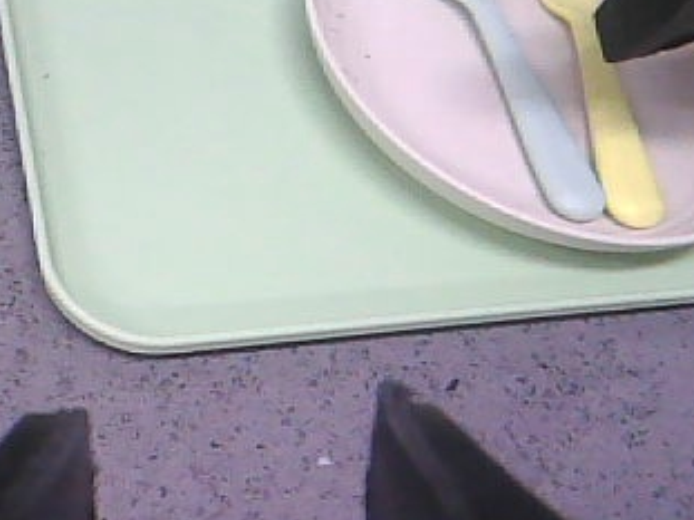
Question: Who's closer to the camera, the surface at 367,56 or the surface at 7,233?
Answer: The surface at 7,233.

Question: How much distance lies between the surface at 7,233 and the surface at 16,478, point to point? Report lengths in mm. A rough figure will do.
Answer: 251 millimetres.

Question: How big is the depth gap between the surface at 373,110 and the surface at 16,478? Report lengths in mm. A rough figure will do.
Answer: 310 millimetres.

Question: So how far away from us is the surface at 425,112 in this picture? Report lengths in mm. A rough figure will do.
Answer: 414 millimetres.

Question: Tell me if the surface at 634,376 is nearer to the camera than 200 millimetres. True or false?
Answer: False.

